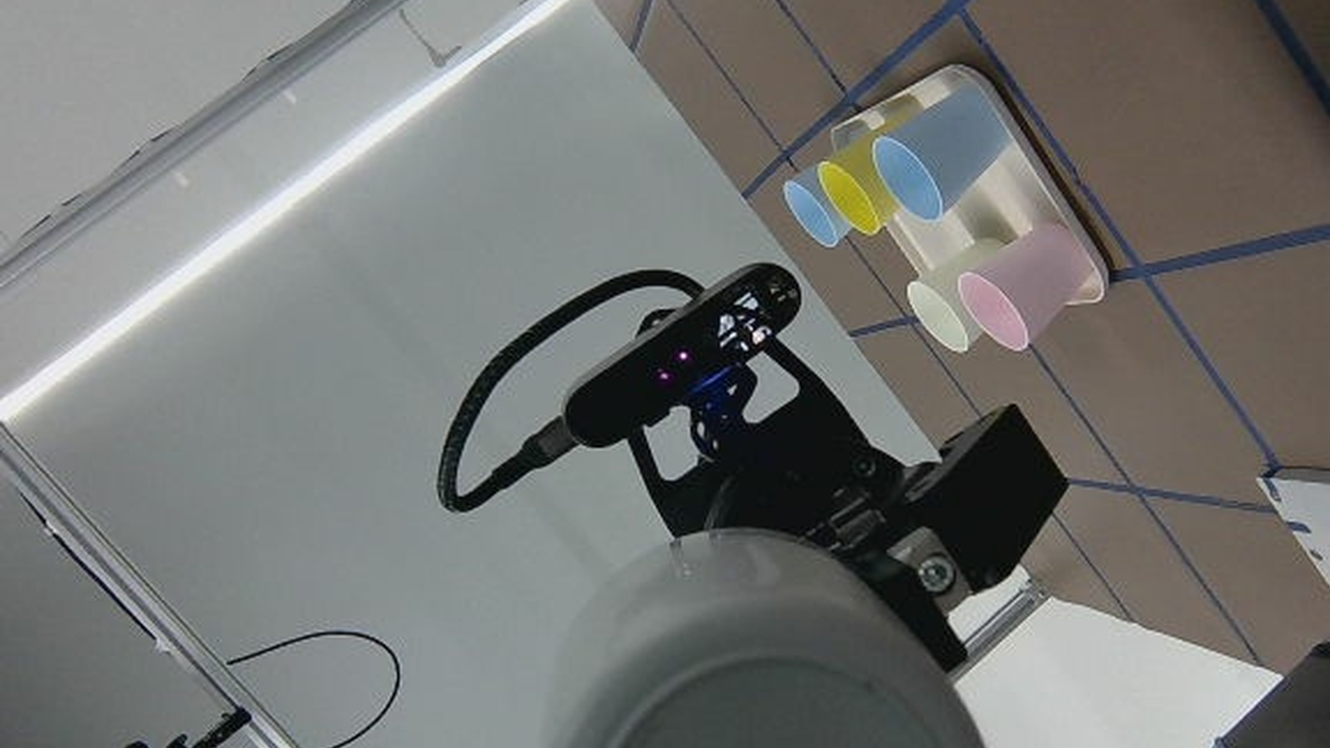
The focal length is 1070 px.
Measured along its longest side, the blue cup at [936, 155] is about 9.9 cm.
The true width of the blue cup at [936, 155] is 6.3 cm.
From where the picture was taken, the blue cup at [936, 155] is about 78.3 cm away.
